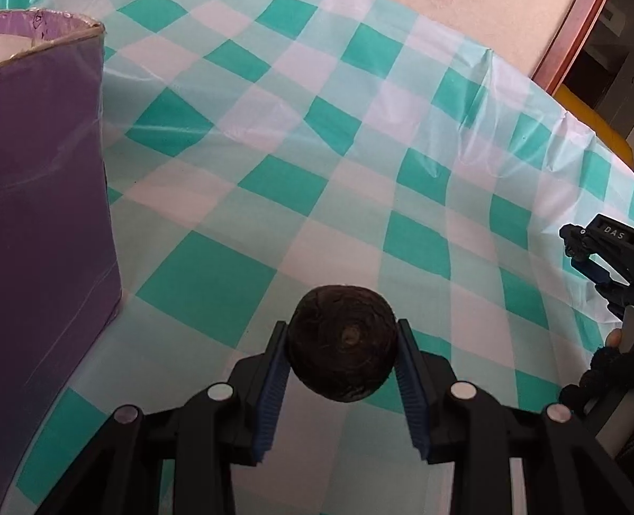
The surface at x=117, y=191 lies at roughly 183 millimeters from the camera.
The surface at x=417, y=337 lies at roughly 181 millimeters from the camera.
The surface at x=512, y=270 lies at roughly 271 millimeters from the camera.
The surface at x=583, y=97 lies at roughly 2710 millimeters from the camera.
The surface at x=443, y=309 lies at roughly 204 millimeters from the camera.
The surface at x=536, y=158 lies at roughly 322 millimeters from the camera.
